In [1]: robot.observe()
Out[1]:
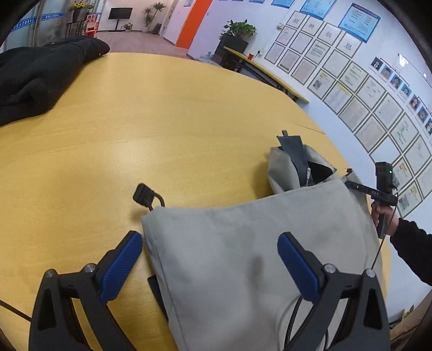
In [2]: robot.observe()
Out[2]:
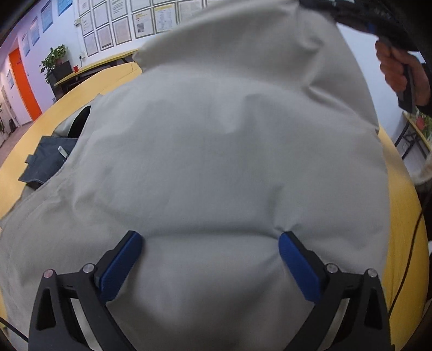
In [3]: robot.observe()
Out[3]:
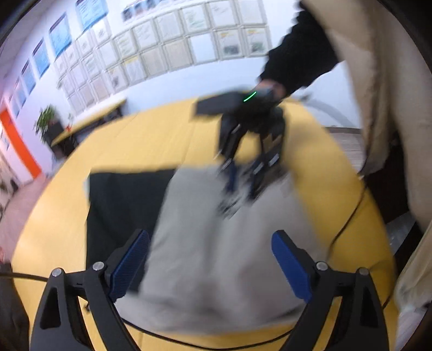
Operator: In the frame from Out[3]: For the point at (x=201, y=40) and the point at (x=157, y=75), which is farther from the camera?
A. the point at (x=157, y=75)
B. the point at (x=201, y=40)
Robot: A
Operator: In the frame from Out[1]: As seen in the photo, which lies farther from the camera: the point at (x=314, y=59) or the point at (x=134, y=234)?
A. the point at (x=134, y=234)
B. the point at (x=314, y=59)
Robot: B
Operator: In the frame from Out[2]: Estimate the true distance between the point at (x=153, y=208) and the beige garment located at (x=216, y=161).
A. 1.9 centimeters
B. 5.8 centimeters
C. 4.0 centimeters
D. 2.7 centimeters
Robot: B
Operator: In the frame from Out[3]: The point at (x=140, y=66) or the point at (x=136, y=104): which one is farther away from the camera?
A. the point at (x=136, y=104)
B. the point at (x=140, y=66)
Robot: A
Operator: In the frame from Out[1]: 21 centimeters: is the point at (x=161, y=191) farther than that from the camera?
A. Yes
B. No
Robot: B
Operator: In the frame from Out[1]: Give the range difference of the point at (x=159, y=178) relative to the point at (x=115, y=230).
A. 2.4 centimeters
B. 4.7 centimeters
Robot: B
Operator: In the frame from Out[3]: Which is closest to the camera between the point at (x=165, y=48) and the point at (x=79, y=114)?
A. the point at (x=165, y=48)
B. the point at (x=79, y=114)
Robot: A
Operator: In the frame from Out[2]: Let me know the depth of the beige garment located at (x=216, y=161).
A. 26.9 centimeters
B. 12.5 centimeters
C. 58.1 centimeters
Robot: B
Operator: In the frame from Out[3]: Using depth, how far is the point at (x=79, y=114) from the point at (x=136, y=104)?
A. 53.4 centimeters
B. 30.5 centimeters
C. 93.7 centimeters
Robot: C
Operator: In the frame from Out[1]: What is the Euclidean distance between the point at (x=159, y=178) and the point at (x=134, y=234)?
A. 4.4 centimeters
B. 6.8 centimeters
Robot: B
